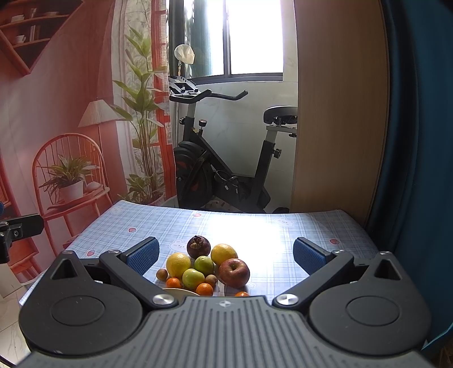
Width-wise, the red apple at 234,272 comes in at 64 millimeters.
